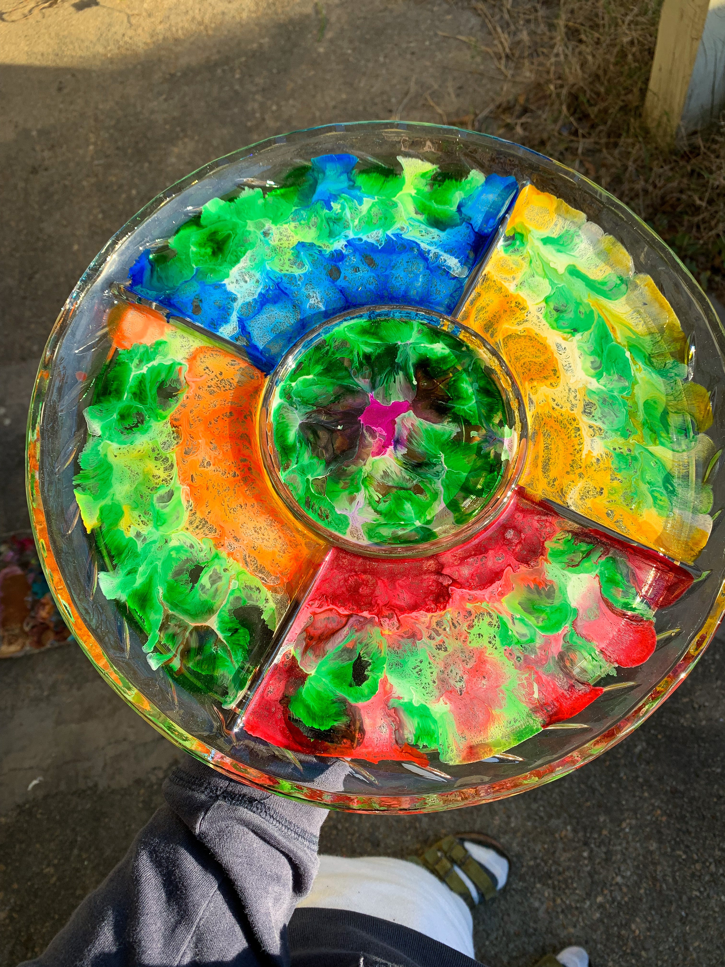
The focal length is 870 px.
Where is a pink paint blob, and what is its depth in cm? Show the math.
Pixel: (383, 421)
Opposite edges: (374, 456), (388, 403)
Size in the image = √((388 − 374)² + (456 − 403)²) = 55 px
Real size ≈ 2.5 cm
Depth = focal length × real size / size in the image = 870 × 2.5 / 55 = 39.5 cm
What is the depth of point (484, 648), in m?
0.399
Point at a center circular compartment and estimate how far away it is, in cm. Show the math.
Pixel: (394, 431)
Opposite edges: (262, 414), (523, 449)
Size in the image = √((523 − 262)² + (449 − 414)²) = 263 px
Real size ≈ 12.2 cm
Depth = focal length × real size / size in the image = 870 × 12.2 / 263 = 40.4 cm
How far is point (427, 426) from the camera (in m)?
0.402
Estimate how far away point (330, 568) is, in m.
0.405
